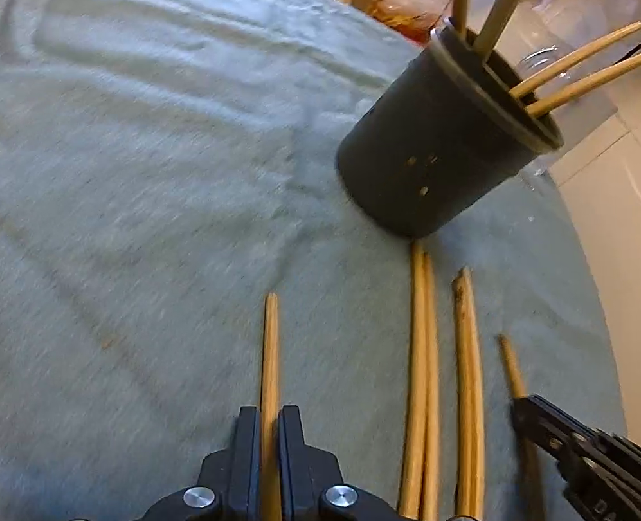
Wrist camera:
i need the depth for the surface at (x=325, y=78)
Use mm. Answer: About 270 mm.
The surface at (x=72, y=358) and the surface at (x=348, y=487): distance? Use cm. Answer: About 9.0 cm.
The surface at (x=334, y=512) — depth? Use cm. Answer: About 6.7 cm.
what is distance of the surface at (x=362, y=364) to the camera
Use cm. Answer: About 15.9 cm.
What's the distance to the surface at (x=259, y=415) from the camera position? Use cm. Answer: About 11.2 cm.
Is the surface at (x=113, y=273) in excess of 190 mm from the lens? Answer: Nope.
